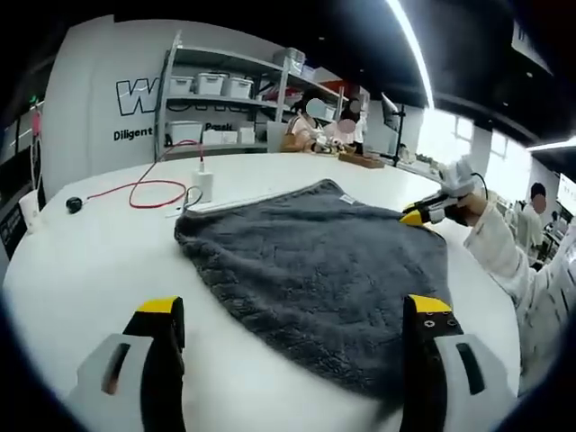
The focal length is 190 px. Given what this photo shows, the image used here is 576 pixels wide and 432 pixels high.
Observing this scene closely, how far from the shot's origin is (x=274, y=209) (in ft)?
0.972

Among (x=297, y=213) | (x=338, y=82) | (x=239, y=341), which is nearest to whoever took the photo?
(x=239, y=341)

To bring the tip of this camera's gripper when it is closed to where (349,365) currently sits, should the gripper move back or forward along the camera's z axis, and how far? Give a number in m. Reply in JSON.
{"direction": "back", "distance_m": 0.034}

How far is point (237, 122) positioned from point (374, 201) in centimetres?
271.0

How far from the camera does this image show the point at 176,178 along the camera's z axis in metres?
0.474

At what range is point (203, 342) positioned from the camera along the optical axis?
4.26 inches

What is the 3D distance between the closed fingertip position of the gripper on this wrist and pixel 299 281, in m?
0.048

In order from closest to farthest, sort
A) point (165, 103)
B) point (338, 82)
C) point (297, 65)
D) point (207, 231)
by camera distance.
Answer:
point (207, 231)
point (165, 103)
point (297, 65)
point (338, 82)

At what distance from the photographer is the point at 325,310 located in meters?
0.143

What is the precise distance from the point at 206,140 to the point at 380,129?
4636mm

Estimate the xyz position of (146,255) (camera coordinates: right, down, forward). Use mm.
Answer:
(-178, 47, 179)

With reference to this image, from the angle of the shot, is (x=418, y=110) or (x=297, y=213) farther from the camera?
(x=418, y=110)

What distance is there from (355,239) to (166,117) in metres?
2.557

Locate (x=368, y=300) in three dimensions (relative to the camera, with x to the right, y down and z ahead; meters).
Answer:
(0.072, 0.079, 0.157)

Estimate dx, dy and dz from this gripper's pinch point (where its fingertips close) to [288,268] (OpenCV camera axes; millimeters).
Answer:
(-1, 2, 62)

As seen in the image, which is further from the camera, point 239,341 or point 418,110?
point 418,110

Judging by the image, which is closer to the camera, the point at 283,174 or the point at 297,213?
the point at 297,213

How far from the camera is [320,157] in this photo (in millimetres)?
1228

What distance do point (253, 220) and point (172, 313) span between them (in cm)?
19.5

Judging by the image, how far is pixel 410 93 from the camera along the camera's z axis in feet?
11.635

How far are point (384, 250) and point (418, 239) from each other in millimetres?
97

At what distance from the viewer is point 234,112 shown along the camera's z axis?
2.457 m

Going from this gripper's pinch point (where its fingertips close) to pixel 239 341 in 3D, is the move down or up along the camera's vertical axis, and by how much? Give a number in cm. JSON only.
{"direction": "down", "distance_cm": 4.3}

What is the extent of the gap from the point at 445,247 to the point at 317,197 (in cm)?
27.0

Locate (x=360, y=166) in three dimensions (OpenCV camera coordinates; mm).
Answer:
(455, -336, 1191)

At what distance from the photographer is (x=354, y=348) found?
0.103 m

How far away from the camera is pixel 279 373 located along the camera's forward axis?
9.6cm
